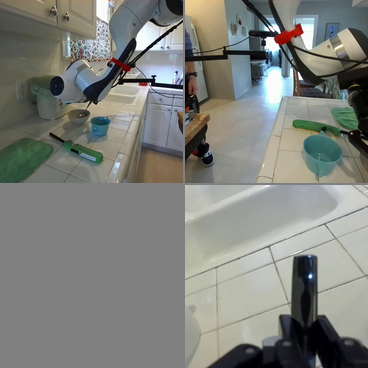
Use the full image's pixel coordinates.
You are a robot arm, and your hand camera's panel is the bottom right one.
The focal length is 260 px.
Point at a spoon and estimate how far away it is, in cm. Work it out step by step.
Position in the image: (304, 292)
Endpoints: (291, 312), (317, 313)
Apparent size = sqrt((317 - 291)^2 + (313 - 312)^2) = 26 px
True size ≈ 1.6 cm
Distance from the camera = focal length * true size / apparent size = 260 * 1.6 / 26 = 16.0 cm
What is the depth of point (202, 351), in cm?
36.8
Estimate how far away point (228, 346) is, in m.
0.357
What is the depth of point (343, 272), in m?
0.374
